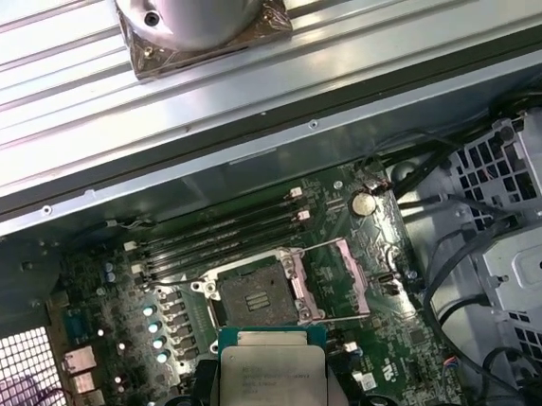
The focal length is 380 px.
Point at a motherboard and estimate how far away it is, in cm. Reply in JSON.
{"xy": [191, 286], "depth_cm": 32.7}
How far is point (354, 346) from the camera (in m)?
0.303
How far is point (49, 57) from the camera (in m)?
0.372
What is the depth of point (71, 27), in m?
0.375
